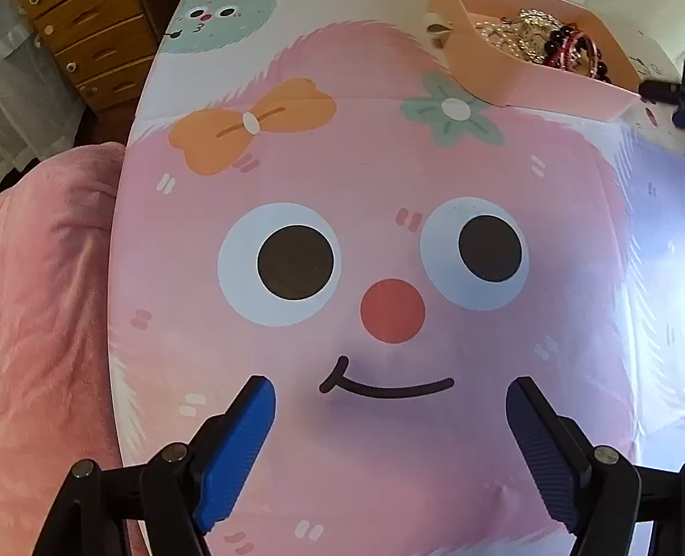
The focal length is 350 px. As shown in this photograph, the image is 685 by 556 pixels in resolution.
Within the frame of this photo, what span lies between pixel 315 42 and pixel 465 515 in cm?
33.8

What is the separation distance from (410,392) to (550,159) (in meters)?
0.188

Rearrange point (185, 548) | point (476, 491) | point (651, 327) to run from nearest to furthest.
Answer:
point (185, 548) < point (476, 491) < point (651, 327)

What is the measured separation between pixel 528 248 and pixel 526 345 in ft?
0.196

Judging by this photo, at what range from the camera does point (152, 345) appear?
0.177m

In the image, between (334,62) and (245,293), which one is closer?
(245,293)

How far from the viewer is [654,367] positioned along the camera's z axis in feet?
0.576

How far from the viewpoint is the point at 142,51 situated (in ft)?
2.418

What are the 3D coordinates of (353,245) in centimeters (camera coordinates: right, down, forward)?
(0.6, -1.8, 19.2)

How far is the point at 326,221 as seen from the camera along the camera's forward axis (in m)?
0.195

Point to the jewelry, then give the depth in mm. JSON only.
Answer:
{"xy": [555, 44], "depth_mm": 198}

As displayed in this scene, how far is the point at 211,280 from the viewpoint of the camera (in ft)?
0.612

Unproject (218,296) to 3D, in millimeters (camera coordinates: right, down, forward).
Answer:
(-68, 9, 185)

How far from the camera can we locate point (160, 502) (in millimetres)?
58

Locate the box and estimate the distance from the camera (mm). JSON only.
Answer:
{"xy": [510, 73], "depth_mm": 187}

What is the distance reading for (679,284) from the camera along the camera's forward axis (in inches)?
7.55

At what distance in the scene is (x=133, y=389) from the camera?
6.74 inches

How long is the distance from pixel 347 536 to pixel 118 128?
126.3 centimetres

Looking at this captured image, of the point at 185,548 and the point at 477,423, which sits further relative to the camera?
the point at 477,423

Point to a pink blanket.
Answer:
(15, 314)
